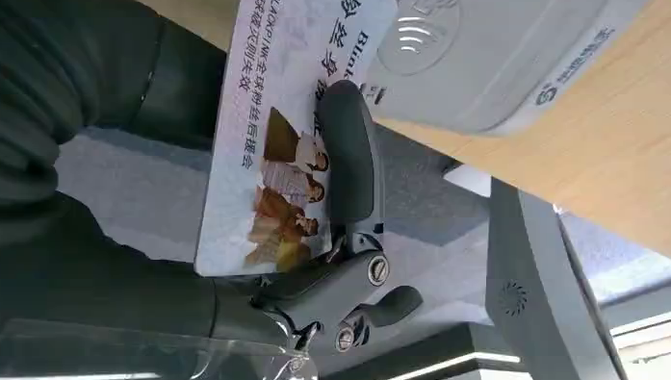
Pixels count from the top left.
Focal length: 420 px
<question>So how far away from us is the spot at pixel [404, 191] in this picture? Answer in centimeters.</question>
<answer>145.3</answer>
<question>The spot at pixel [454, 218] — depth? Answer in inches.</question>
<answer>62.8</answer>
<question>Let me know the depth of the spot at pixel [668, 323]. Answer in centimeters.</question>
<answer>266.0</answer>
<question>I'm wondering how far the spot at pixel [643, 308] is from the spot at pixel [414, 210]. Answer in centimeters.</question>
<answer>194.7</answer>
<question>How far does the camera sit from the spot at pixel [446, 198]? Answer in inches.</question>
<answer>58.4</answer>
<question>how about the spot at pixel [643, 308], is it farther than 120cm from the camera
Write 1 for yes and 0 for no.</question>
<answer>1</answer>
